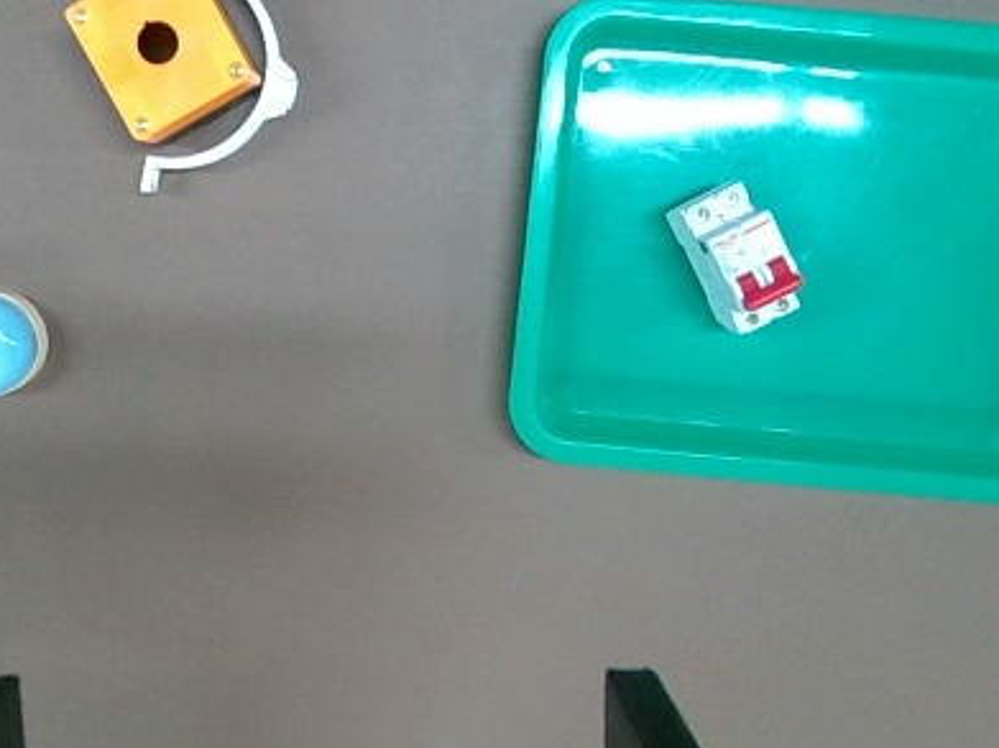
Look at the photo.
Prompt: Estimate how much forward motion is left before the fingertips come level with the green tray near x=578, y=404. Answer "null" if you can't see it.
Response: Roughly 42.4 centimeters ahead of the tips.

